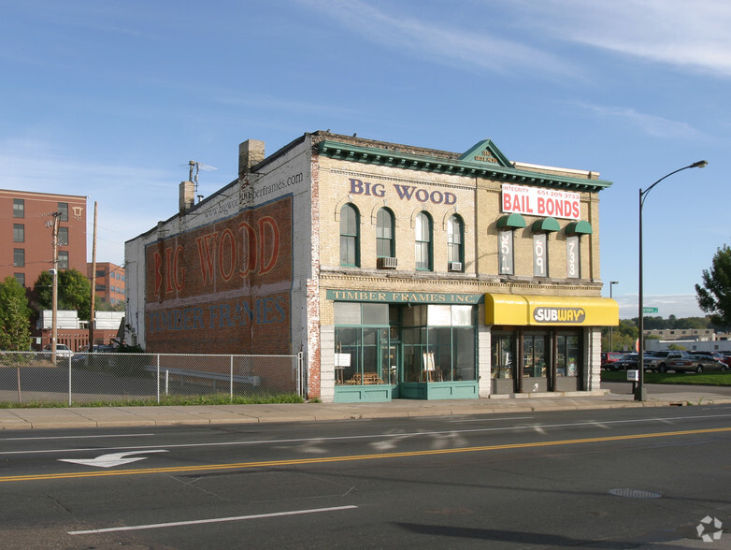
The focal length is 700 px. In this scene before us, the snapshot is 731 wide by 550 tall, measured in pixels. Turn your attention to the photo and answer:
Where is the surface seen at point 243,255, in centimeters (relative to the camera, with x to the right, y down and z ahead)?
(-527, -83, 3022)

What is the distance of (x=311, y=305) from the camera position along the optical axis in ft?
82.5

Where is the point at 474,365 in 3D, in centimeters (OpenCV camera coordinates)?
(452, 375, 2905)

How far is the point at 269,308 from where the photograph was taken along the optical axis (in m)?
27.8

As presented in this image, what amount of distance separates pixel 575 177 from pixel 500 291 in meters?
7.03

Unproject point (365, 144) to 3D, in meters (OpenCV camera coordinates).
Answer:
(0.02, -4.96, 26.62)

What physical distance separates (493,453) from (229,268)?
20334 millimetres

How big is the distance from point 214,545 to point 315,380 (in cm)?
1811

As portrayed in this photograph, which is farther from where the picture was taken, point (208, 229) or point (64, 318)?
point (64, 318)

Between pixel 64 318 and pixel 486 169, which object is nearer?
pixel 486 169

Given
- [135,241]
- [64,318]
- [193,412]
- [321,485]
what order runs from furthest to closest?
[64,318] → [135,241] → [193,412] → [321,485]

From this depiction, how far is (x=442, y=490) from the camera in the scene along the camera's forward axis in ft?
32.7

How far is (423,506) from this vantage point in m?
8.97

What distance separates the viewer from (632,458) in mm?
13391

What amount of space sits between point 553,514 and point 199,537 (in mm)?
4324

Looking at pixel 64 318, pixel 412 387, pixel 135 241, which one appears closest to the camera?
pixel 412 387

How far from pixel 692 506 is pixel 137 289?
3902 centimetres

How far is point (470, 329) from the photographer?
29047 millimetres

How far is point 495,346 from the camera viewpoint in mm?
30000

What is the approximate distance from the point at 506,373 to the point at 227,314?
41.5 feet

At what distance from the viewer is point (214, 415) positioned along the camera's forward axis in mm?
20188

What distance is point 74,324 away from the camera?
73562mm

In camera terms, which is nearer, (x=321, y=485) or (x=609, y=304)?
(x=321, y=485)
